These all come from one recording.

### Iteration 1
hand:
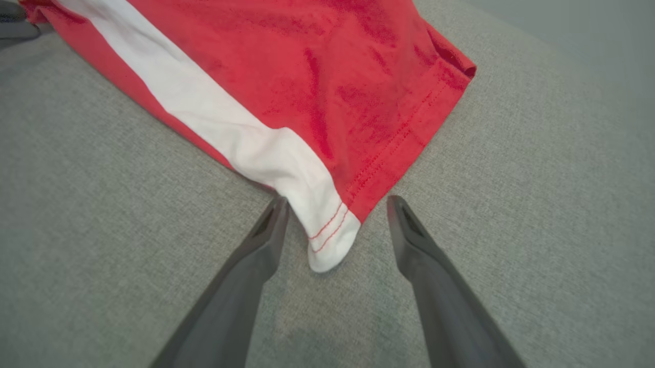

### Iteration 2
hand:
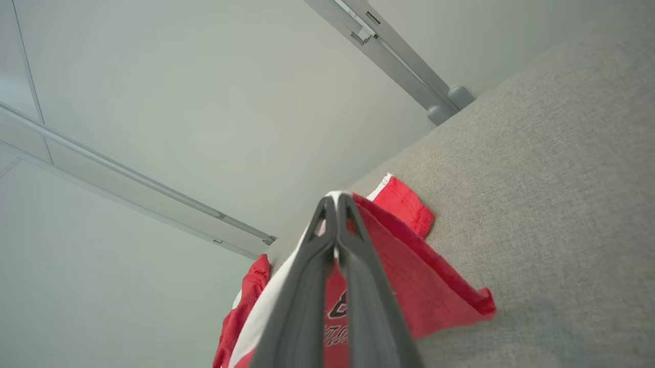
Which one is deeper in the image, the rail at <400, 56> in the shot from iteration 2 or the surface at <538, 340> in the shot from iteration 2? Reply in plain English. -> I'd go with the rail at <400, 56> in the shot from iteration 2.
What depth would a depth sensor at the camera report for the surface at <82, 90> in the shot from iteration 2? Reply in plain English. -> About 0.712 metres.
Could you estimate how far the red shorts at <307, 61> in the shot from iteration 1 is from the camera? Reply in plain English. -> It's roughly 0.153 metres from the lens.
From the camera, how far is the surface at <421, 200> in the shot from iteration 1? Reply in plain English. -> Looks like 0.135 metres.
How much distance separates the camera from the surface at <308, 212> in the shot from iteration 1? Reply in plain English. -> Somewhere near 0.107 metres.
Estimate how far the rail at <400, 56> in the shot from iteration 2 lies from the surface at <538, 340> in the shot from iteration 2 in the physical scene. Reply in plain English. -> Close to 0.555 metres.
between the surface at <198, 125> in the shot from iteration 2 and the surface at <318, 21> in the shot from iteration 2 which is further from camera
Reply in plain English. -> The surface at <198, 125> in the shot from iteration 2, by depth.
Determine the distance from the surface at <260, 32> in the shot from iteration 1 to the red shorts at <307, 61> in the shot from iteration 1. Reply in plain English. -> About 0.039 metres apart.
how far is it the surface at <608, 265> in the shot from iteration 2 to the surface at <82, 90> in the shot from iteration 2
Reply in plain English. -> Estimated: 1.094 metres.
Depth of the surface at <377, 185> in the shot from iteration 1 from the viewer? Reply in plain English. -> Maybe 0.133 metres.
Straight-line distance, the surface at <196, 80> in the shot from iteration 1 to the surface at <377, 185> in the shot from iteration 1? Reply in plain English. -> It's about 0.121 metres.
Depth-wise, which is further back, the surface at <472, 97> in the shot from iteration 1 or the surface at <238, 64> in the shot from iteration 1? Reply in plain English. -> My answer is the surface at <472, 97> in the shot from iteration 1.
